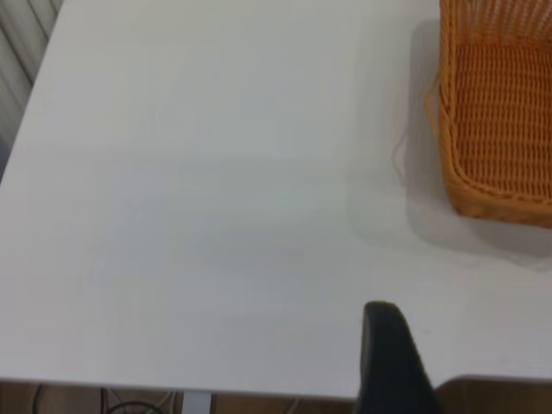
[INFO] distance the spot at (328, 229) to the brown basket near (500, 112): 24cm.
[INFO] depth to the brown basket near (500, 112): 58cm.
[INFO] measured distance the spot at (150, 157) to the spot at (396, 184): 26cm.
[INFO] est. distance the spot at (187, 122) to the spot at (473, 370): 37cm.
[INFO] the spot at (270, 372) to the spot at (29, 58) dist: 50cm.
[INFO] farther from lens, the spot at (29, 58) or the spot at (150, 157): The spot at (29, 58).
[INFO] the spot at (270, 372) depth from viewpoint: 45cm.
